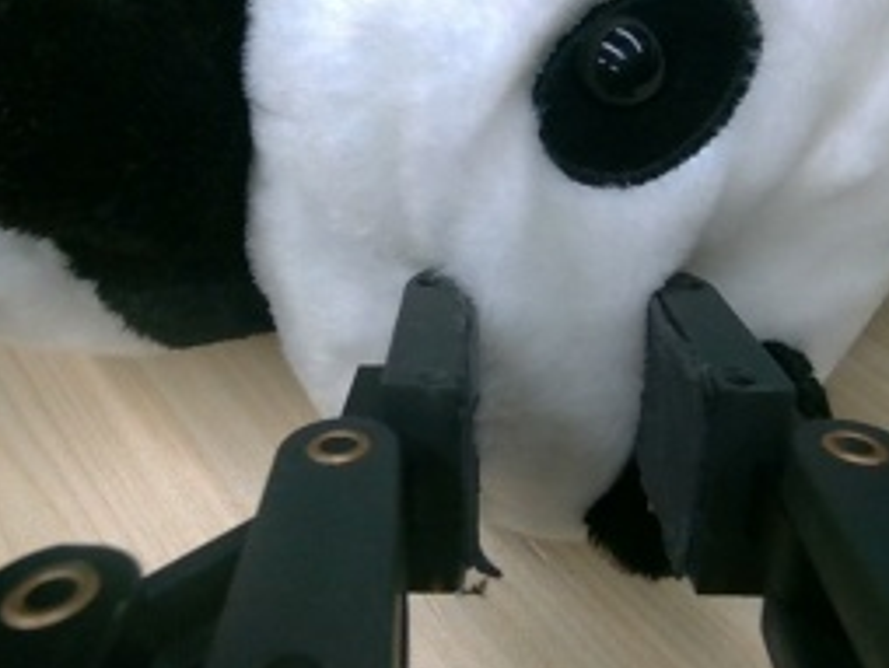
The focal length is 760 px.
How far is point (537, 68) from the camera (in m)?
0.106
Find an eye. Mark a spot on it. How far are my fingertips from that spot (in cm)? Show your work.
Where the fingertips would meet: pixel (548, 320), depth ~ 11.2 cm
Eye: pixel (645, 75), depth ~ 10.0 cm
Forward = object depth - fingertip depth = 10.0 - 11.2 = -1.2 cm
Right of the fingertips ~ 1.2 cm
Down from the fingertips ~ -3.3 cm
Distance = sqrt(forward**2 + right**2 + down**2) = sqrt((-1.2)**2 + 1.2**2 + (-3.3)**2) = 3.7 cm
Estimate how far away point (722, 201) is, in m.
0.117
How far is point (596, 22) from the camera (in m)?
0.103
